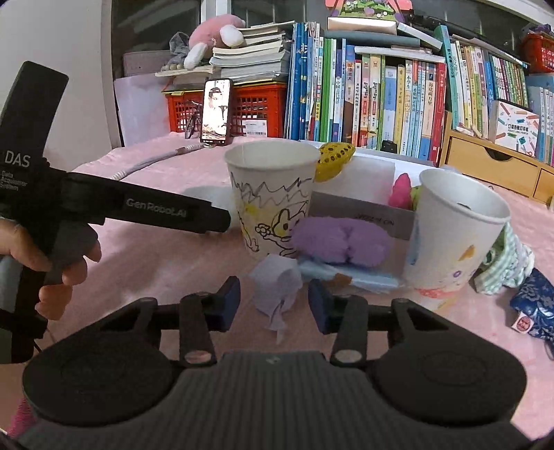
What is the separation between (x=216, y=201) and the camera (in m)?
0.234

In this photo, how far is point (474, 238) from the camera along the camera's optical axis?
0.396 feet

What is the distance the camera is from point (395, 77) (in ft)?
1.522

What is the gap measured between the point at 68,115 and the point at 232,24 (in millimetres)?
466

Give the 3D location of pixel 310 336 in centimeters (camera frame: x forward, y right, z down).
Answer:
(15.3, 2.4, 7.4)

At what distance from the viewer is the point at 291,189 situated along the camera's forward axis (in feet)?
0.592

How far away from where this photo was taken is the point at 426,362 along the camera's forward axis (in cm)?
4.8

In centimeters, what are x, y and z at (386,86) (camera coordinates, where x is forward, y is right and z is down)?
(48.2, 25.1, -30.0)

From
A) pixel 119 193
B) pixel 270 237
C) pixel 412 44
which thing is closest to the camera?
pixel 119 193

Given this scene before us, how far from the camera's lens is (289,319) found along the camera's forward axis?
0.165m

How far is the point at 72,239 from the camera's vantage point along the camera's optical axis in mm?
114

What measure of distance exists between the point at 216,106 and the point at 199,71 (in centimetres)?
11.4

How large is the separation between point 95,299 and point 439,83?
62.6 centimetres

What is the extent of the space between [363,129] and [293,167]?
17.81 inches

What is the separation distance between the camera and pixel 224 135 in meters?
0.565

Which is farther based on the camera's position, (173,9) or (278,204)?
(173,9)

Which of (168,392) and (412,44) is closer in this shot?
(168,392)
